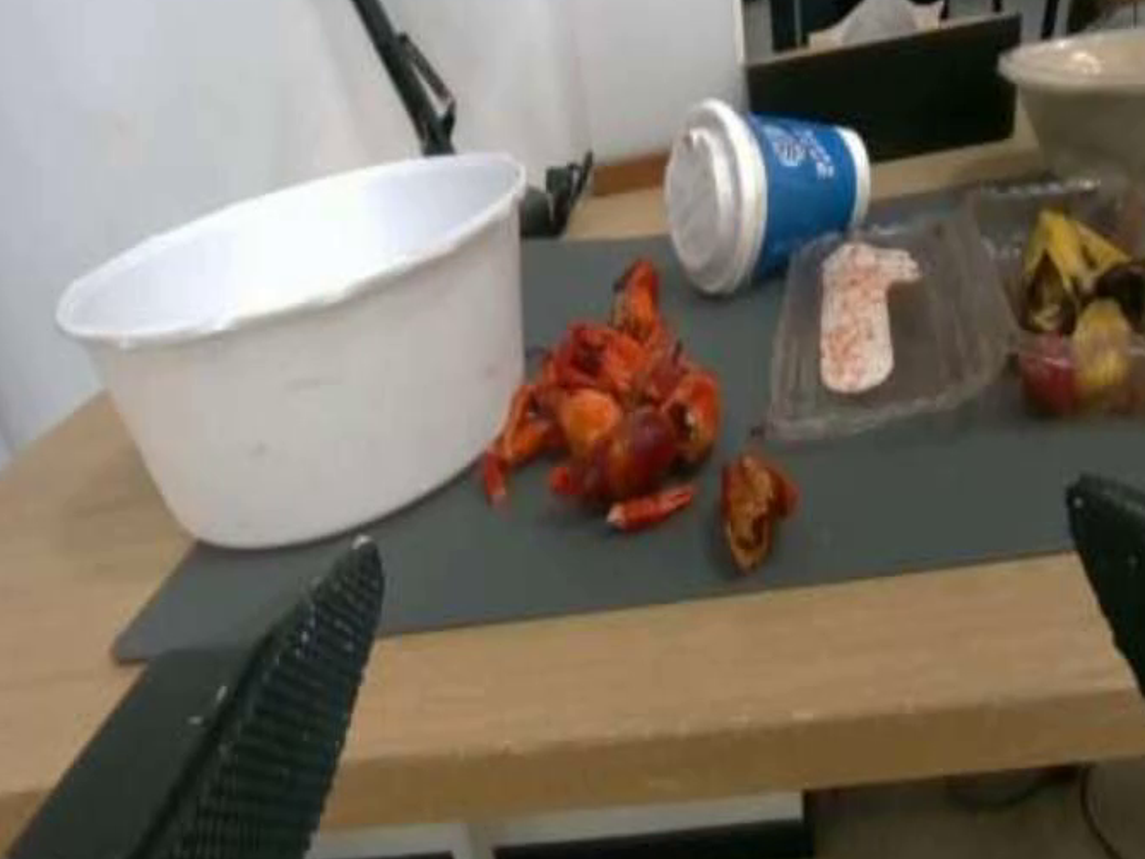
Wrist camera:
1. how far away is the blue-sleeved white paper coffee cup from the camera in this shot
It's 0.484 meters away.
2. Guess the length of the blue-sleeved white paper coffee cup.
It's 0.119 meters long.
